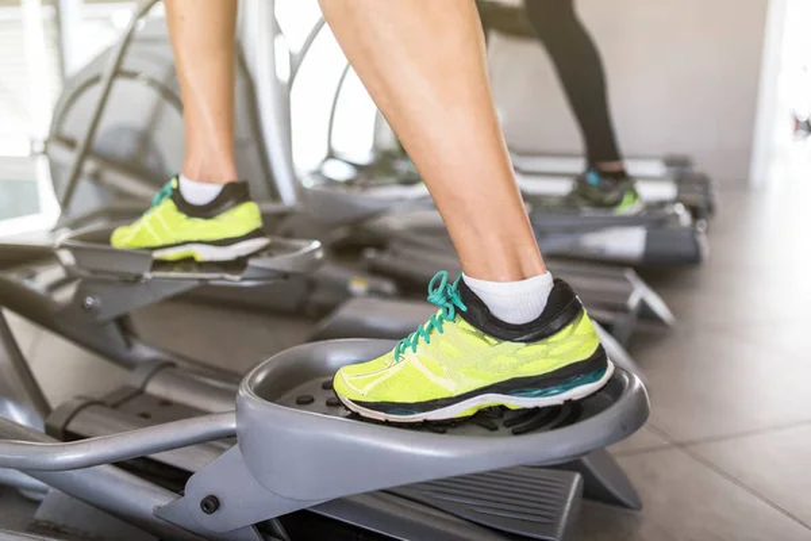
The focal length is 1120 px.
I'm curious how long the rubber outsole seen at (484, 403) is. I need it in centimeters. I'd guess 24.7cm.
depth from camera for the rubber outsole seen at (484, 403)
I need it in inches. About 41.9in from the camera.
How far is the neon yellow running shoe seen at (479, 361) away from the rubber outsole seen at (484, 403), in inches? Estimated: 1.7in.
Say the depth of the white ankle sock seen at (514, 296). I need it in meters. Close to 1.040m.
